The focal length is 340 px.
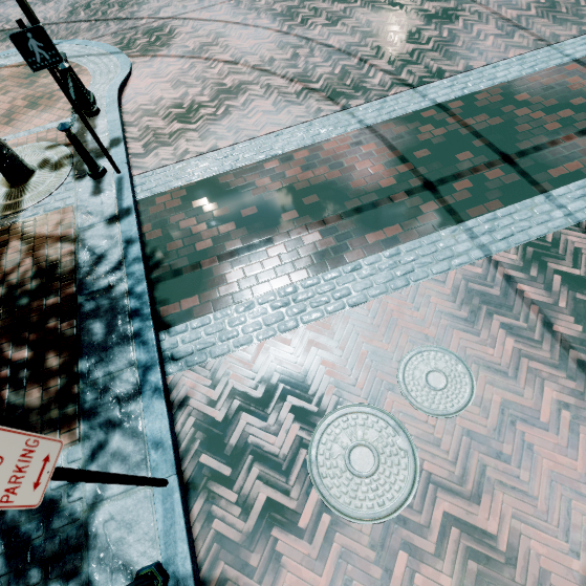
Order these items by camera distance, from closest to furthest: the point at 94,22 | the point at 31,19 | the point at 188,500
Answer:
1. the point at 188,500
2. the point at 31,19
3. the point at 94,22

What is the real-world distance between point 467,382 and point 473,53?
21.9ft

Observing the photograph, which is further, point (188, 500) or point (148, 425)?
point (148, 425)

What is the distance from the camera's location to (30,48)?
409cm

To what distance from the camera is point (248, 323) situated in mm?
4057

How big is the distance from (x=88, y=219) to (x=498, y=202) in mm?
5929

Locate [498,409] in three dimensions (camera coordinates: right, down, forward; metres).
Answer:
(2.04, 1.16, 3.26)

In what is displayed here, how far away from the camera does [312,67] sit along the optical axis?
705 cm

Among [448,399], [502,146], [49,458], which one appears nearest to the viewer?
[49,458]

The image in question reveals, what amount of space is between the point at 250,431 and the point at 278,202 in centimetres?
325

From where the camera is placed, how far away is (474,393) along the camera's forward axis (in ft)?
11.0

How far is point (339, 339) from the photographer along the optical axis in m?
3.84

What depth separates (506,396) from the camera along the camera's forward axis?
3312 millimetres

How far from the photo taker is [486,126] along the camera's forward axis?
552cm

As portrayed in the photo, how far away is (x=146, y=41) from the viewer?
8.58 m

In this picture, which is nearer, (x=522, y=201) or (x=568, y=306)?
(x=568, y=306)

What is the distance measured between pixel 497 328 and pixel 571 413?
1023 millimetres

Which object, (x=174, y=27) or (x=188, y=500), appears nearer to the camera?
(x=188, y=500)

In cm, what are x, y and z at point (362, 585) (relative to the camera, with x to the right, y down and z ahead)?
(57, 241, 266)

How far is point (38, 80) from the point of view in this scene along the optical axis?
7.96 metres

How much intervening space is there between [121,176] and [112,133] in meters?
1.31

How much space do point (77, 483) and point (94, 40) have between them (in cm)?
1055

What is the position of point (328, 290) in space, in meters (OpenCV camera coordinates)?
(0.45, -0.02, 4.18)
